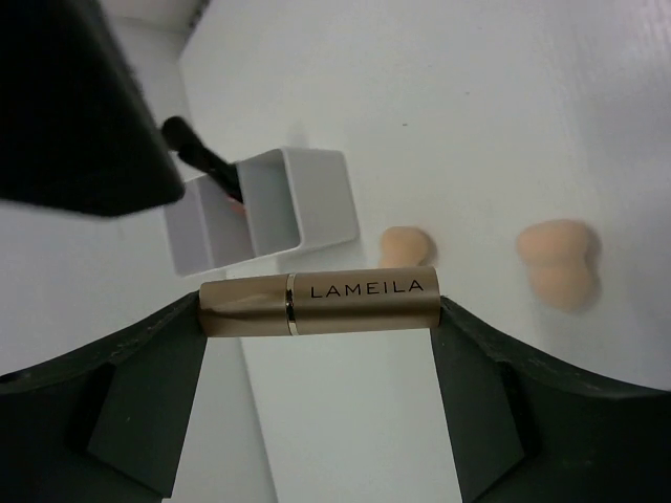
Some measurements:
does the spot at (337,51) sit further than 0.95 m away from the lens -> No
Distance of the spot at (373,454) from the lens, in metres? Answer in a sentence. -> The estimated depth of the spot at (373,454) from the camera is 0.432 m.
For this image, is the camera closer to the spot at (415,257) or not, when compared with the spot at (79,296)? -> Yes
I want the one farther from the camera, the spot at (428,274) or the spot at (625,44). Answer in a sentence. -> Out of the spot at (428,274) and the spot at (625,44), the one further from the camera is the spot at (625,44).
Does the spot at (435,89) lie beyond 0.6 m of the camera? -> No
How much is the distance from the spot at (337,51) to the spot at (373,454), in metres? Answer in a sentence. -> The straight-line distance between the spot at (337,51) and the spot at (373,454) is 0.410 m.
